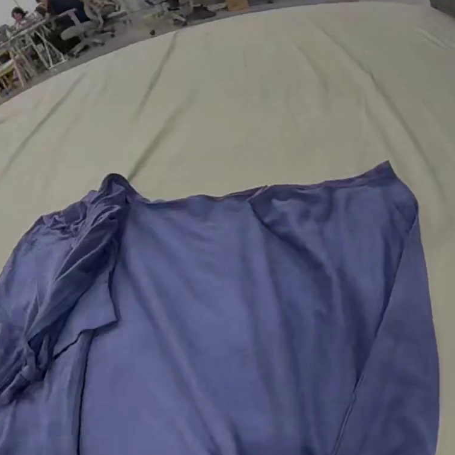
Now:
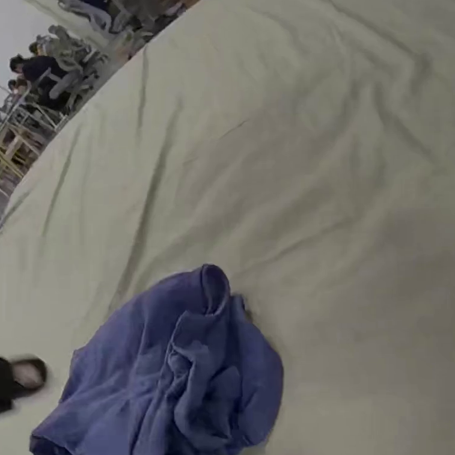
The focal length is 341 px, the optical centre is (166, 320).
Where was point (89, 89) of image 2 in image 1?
[100, 45]
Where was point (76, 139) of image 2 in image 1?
[73, 89]
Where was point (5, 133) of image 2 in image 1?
[2, 52]
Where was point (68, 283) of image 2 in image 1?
[14, 226]
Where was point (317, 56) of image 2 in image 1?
[337, 117]
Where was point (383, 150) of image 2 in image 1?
[361, 226]
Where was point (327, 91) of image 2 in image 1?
[333, 153]
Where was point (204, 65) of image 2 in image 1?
[228, 76]
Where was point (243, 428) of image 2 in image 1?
moved
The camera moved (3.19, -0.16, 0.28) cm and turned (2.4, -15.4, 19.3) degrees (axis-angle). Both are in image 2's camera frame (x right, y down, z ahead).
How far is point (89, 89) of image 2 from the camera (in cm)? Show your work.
Same point in image 1: (100, 45)
Lens distortion: too large to triangulate
Estimated depth ≈ 409.6 cm
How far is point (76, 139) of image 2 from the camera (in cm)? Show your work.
Same point in image 1: (73, 89)
Lens distortion: too large to triangulate
Estimated depth ≈ 100.2 cm
